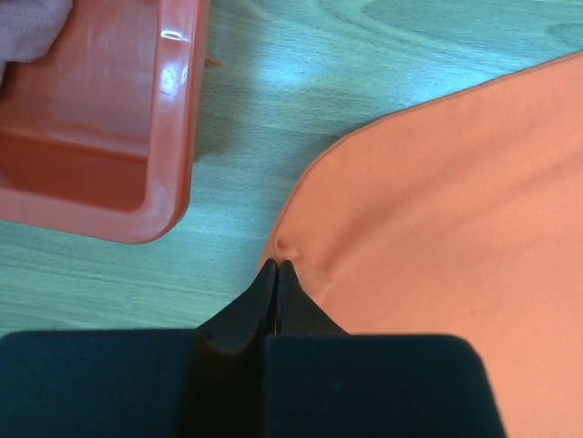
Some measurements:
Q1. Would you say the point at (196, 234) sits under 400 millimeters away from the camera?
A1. Yes.

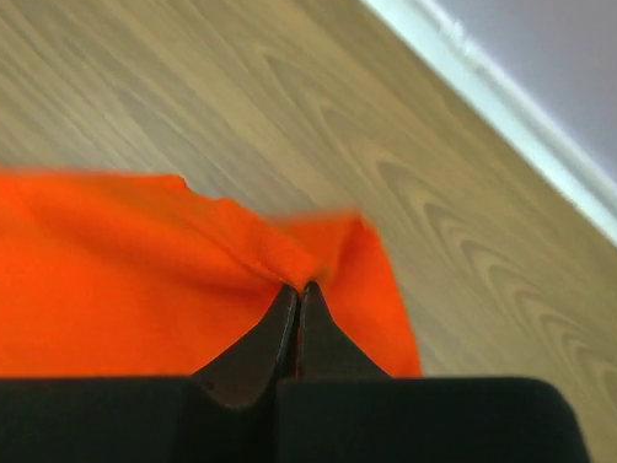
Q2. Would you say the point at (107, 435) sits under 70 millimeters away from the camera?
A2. Yes.

